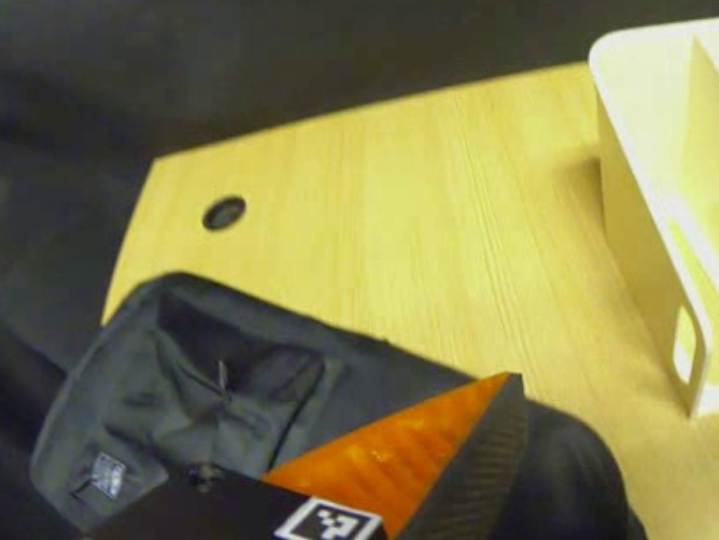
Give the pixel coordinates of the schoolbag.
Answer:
(187, 391)

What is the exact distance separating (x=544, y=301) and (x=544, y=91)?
32.3cm

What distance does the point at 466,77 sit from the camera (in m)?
0.660

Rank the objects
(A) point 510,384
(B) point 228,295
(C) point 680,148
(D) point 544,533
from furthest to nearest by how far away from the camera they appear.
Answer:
(B) point 228,295 > (C) point 680,148 > (D) point 544,533 > (A) point 510,384

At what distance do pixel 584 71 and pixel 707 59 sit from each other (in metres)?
0.328

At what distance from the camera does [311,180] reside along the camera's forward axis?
0.654 metres

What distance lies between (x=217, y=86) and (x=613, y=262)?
513 millimetres

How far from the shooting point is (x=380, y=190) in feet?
1.976

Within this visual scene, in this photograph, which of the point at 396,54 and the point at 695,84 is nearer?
the point at 695,84

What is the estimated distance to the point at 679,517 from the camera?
316mm

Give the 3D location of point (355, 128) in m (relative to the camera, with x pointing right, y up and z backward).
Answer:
(-0.010, 0.189, -0.687)

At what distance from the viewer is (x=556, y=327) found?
0.437m

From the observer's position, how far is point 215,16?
0.572 meters

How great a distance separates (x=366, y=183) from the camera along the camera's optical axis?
2.027 feet

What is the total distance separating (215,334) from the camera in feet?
1.653

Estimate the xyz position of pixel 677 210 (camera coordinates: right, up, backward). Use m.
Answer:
(0.290, 0.059, -0.459)

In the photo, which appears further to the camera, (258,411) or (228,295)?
(228,295)

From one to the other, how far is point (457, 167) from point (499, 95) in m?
0.142
